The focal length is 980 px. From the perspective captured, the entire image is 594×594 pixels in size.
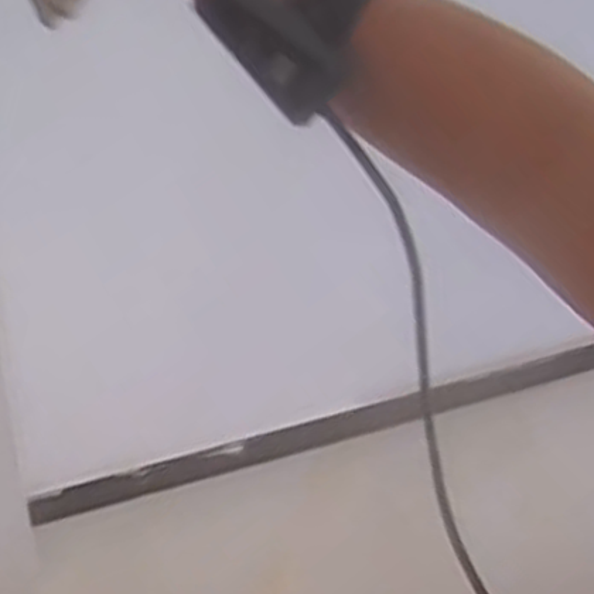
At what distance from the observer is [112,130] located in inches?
58.65

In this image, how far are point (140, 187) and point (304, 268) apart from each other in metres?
0.29

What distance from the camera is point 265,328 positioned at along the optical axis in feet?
5.28

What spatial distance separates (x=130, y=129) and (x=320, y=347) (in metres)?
0.46

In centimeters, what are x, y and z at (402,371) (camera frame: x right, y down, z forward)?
(16.0, 11.1, 155.0)

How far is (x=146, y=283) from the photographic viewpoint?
161.5 cm

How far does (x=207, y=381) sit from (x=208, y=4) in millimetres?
1294

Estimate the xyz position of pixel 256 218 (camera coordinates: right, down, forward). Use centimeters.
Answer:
(-6.4, -12.3, 149.4)

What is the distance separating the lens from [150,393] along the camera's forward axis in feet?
5.56

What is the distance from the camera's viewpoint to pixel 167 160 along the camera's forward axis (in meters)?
1.50

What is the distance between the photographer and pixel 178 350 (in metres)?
1.66

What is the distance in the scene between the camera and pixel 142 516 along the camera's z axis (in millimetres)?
1394

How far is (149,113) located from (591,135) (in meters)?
1.16

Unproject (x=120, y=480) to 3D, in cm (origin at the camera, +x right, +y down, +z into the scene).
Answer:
(-26.5, 26.9, 147.1)

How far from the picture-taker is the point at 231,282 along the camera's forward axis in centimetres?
158.7

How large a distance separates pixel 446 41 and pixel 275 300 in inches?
46.85

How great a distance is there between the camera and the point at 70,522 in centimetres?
136.8

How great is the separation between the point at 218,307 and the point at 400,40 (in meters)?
1.23
